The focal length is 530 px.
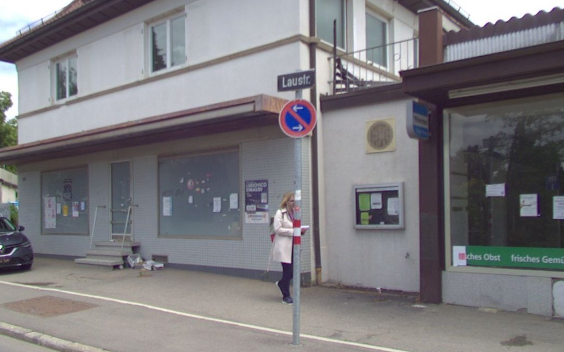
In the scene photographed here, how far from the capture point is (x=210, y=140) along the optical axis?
1132cm

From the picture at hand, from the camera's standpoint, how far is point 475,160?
10.1 metres

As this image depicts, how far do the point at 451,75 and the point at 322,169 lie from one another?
380 cm

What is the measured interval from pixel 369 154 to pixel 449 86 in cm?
217

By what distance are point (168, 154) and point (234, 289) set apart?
3.93 meters

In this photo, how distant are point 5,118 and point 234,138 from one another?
1838 cm

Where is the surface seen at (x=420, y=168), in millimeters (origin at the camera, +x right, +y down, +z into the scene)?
(2339, -119, 9491)

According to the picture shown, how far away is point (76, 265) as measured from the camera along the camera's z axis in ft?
44.7

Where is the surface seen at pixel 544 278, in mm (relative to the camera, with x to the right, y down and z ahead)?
(3514, 1356, 7570)

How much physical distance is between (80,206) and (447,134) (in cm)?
997

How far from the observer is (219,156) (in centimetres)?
1123

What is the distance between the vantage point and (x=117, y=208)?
13656mm

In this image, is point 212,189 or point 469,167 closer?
point 469,167

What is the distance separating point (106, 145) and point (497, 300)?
891 centimetres

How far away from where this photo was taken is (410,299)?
872cm

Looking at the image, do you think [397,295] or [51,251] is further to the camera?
[51,251]

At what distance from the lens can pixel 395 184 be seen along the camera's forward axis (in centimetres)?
963

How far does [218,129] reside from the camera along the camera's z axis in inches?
420

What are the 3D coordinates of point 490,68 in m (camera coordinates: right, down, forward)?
(2.55, -1.29, 7.00)

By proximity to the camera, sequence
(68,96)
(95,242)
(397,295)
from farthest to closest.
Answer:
(68,96) → (95,242) → (397,295)

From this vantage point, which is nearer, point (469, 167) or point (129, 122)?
point (469, 167)

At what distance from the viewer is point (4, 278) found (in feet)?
38.4

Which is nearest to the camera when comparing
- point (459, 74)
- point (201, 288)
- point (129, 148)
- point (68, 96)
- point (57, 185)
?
point (459, 74)
